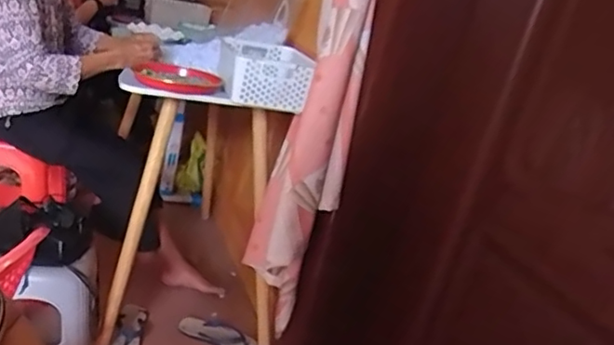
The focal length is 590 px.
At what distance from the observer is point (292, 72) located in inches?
51.92

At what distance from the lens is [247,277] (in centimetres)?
231.8

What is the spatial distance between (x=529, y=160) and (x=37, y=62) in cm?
106.1

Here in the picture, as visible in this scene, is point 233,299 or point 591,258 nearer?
point 591,258

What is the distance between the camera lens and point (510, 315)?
1.127m

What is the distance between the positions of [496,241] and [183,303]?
0.981 m

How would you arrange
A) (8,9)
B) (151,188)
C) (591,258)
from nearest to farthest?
(591,258) < (8,9) < (151,188)

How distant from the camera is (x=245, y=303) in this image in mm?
1917

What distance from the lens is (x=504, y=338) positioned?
3.702 feet

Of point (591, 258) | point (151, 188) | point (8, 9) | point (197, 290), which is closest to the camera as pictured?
point (591, 258)

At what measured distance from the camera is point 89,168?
1.570 metres

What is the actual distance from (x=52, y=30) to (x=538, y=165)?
1169 mm

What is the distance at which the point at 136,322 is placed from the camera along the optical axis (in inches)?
64.41

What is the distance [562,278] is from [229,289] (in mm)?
1169

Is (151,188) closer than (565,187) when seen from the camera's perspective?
No

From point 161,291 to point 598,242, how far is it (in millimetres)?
1229

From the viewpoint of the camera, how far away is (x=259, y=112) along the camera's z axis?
4.788 feet

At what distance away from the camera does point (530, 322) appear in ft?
3.540

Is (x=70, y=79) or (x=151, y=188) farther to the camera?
(x=151, y=188)

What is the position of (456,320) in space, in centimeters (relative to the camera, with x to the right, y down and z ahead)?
(28.8, 29.9, 124.8)

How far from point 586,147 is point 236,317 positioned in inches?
45.42

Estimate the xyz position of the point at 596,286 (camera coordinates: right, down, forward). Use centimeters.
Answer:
(41.7, 17.2, 96.4)

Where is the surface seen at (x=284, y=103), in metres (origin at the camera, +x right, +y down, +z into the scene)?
(-0.060, -0.154, 1.354)
